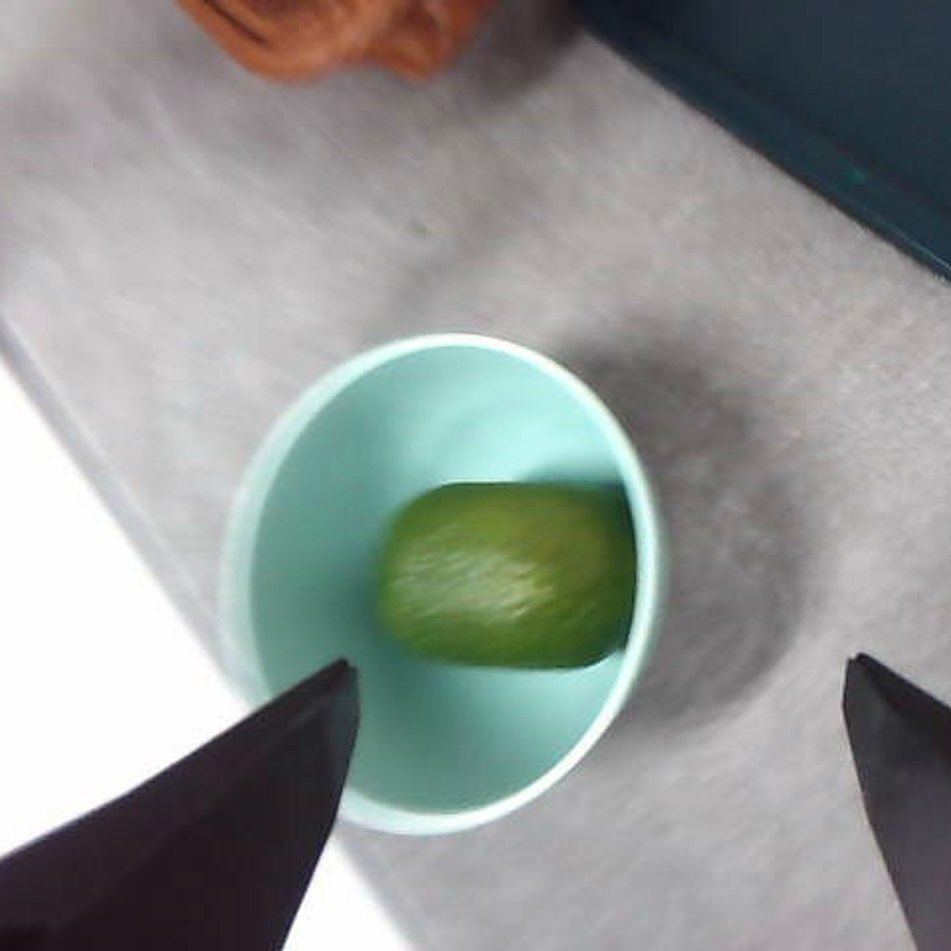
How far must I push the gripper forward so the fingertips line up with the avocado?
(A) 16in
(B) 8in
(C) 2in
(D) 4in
D
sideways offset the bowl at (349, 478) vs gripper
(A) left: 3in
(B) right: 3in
A
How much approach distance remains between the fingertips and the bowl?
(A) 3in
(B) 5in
B
